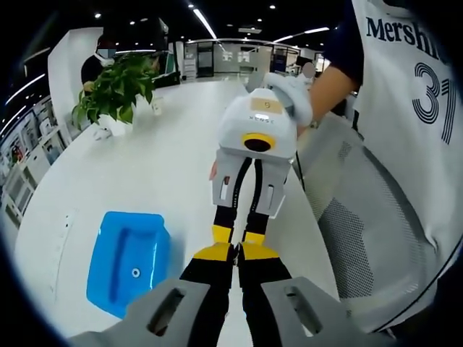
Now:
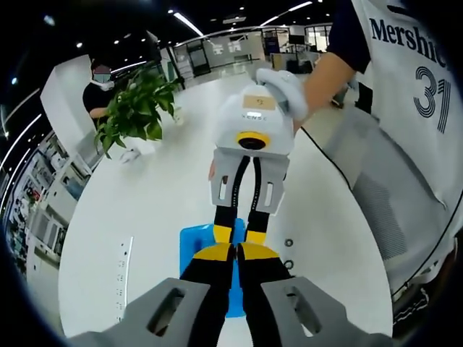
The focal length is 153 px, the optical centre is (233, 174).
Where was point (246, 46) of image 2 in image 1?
[254, 59]
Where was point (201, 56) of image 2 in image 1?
[208, 58]
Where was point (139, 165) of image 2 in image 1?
[108, 145]
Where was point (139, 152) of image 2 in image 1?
[111, 133]
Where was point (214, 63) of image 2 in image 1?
[219, 69]
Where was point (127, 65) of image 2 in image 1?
[136, 49]
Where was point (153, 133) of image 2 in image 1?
[123, 115]
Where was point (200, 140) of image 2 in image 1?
[167, 132]
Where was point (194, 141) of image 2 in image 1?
[161, 132]
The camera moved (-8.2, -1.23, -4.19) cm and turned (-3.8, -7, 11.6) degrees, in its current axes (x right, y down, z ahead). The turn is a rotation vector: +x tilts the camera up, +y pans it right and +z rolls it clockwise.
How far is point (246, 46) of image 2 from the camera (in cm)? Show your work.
In image 1: (254, 59)
Lens distortion: too large to triangulate
Depth by eye ≈ 447.8 cm
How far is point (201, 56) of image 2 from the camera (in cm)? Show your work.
In image 1: (208, 58)
Lens distortion: too large to triangulate
Depth by eye ≈ 482.7 cm
